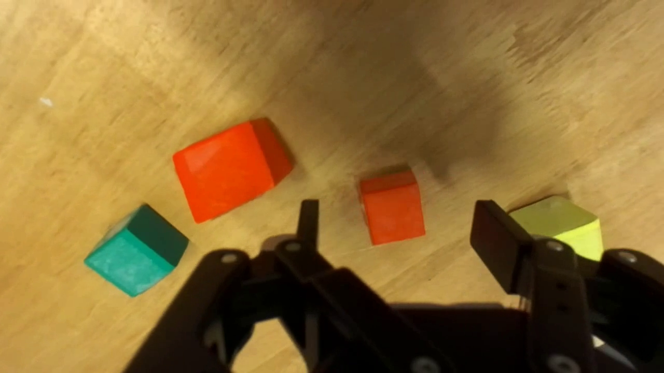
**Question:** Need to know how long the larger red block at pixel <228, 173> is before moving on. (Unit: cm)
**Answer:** 5.2 cm

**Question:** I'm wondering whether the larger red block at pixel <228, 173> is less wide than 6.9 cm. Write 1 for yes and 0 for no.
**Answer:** 1

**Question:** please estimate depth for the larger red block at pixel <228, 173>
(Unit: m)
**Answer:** 0.161 m

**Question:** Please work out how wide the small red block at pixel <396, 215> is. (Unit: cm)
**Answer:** 2.7 cm

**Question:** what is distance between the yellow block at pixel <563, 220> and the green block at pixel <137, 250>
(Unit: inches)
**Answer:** 8.3 in

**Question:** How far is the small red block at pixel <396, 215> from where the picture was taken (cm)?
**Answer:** 18.4 cm

